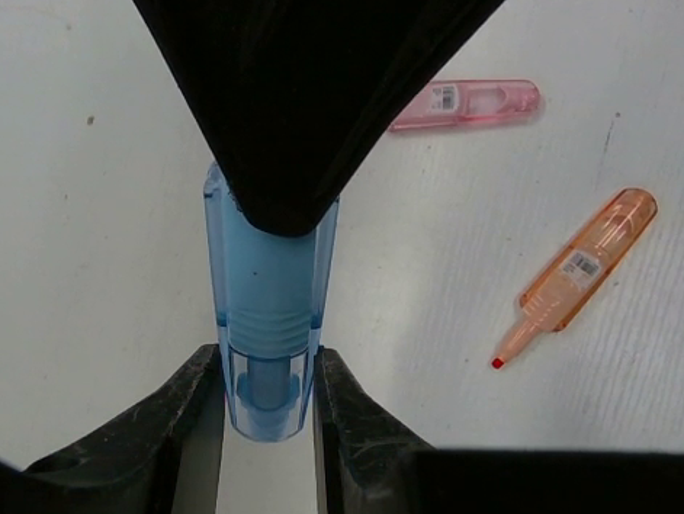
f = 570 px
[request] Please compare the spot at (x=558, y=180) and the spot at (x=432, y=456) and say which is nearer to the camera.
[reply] spot at (x=432, y=456)
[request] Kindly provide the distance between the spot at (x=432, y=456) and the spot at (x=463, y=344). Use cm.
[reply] 29.6
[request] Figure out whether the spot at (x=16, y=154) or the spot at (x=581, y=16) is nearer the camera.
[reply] spot at (x=581, y=16)
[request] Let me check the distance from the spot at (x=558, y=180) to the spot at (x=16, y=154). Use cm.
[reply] 36.5
